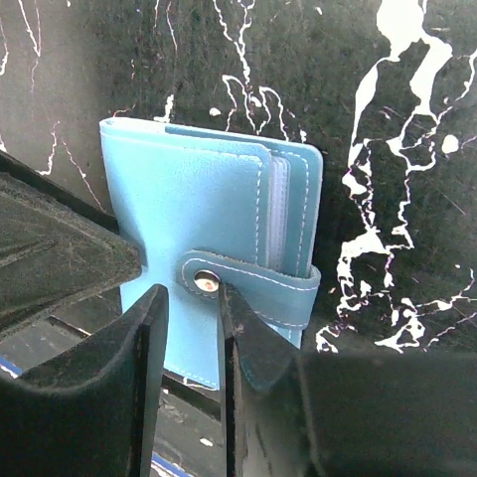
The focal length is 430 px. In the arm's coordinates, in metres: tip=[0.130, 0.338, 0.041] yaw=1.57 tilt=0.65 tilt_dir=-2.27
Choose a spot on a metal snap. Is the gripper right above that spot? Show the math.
Metal snap: pixel (207, 280)
Where the gripper would land: (199, 285)
Offset right in the picture ≈ 0.003 m
Offset up in the picture ≈ 0.003 m
Picture right, in the arm's axes = (cos(yaw), sin(yaw)) = (cos(1.57), sin(1.57)) = (0.001, 1.000)
Picture up, in the arm's axes = (-sin(yaw), cos(yaw)) = (-1.000, 0.001)
Move = offset right × picture right + offset up × picture up = 0.003 × (0.001, 1.000) + 0.003 × (-1.000, 0.001) = (-0.003, 0.003) m
Target = tip + move = (0.130, 0.338) + (-0.003, 0.003) = (0.127, 0.341) m
Distance to move = √((-0.003)² + 0.003²) = 0.004 m
Lined up (within 0.02 m)? 0.004 < 0.02, so yes
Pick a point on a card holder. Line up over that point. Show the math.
Card holder: pixel (216, 191)
Where the gripper would land: (199, 285)
Offset right in the picture ≈ 0.005 m
Offset up in the picture ≈ 0.036 m
Picture right, in the arm's axes = (cos(yaw), sin(yaw)) = (cos(1.57), sin(1.57)) = (0.001, 1.000)
Picture up, in the arm's axes = (-sin(yaw), cos(yaw)) = (-1.000, 0.001)
Move = offset right × picture right + offset up × picture up = 0.005 × (0.001, 1.000) + 0.036 × (-1.000, 0.001) = (-0.036, 0.005) m
Target = tip + move = (0.130, 0.338) + (-0.036, 0.005) = (0.094, 0.343) m
Distance to move = √((-0.036)² + 0.005²) = 0.036 m
Already lined up (within 0.02 m)? 0.036 ≥ 0.02, so no
